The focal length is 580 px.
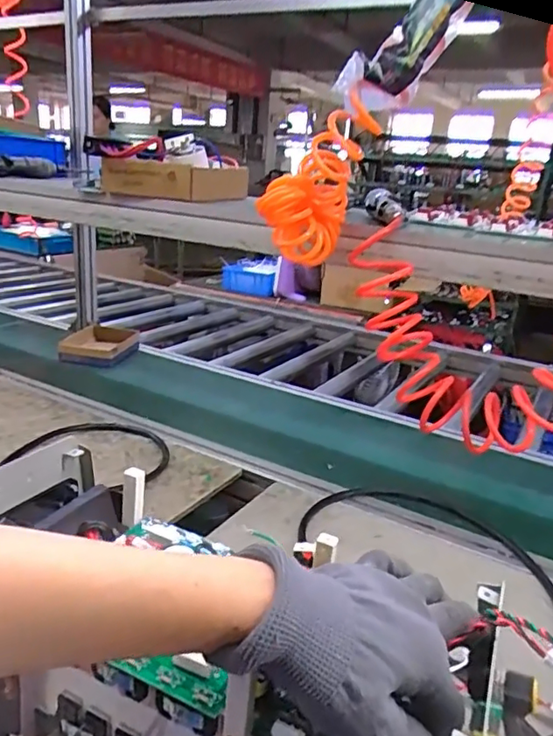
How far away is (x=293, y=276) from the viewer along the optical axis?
2.078 meters

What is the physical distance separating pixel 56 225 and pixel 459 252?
237.4cm

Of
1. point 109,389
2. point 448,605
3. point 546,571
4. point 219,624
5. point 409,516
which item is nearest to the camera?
point 219,624

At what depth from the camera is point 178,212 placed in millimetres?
920

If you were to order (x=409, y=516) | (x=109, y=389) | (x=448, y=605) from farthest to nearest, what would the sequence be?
(x=109, y=389), (x=409, y=516), (x=448, y=605)

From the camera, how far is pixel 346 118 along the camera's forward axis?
67.4 cm

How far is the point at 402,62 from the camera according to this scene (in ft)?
1.956

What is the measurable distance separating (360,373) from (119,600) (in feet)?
4.310

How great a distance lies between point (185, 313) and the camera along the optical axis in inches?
80.18

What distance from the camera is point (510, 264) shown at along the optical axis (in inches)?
27.35

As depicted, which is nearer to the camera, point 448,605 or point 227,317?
point 448,605

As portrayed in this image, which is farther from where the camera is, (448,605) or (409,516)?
(409,516)

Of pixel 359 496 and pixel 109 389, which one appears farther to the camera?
pixel 109 389

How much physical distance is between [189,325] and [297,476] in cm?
106.8

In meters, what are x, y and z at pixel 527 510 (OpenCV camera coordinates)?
(0.372, 0.211, 0.856)

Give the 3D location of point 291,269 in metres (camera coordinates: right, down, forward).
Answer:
(0.055, -0.353, 2.070)

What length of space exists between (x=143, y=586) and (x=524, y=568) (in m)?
0.645

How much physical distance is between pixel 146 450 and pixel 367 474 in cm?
36.9

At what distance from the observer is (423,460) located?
3.424 ft

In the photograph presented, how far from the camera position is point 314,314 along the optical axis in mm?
1949

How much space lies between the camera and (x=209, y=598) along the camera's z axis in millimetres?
238

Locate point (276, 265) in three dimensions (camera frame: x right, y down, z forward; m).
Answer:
(0.002, -0.374, 2.099)

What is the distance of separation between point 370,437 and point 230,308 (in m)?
1.003
